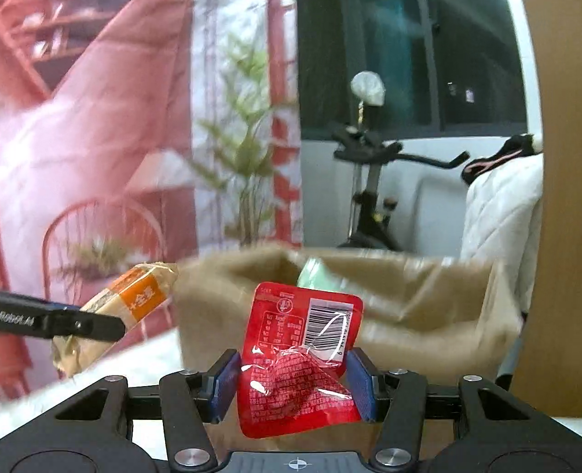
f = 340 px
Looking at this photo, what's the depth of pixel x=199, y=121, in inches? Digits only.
41.1

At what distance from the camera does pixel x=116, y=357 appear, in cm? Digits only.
58.8

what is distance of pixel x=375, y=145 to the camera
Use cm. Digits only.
133.4

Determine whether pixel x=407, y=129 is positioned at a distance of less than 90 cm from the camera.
no

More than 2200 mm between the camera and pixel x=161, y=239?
no

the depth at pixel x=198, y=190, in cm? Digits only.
107.7

